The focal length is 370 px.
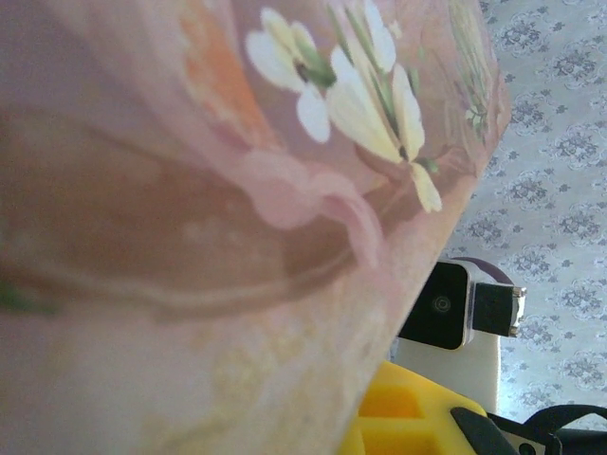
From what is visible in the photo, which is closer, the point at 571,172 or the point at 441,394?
the point at 441,394

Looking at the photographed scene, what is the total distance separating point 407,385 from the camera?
6.9 centimetres

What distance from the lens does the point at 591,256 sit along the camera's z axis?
55.4 centimetres

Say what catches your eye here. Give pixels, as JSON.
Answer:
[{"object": "box", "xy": [190, 237]}]

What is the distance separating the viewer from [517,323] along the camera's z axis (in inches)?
6.85

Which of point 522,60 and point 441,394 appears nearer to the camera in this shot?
point 441,394

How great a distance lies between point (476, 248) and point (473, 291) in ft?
1.60

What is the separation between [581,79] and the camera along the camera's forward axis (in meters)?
0.53

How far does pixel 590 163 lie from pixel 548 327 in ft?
0.85

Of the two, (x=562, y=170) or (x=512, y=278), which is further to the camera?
(x=512, y=278)

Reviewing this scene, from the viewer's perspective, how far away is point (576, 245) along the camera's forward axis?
22.04 inches

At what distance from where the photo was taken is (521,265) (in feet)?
1.95

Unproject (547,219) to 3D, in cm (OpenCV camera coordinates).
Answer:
(37.0, -1.3, 56.9)

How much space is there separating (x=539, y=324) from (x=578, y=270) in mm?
104

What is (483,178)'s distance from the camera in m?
0.60

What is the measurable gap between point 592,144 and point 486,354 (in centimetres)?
52.1

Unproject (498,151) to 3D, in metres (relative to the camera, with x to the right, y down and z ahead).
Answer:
(0.300, -0.121, 0.582)

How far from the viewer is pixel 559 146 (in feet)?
1.80
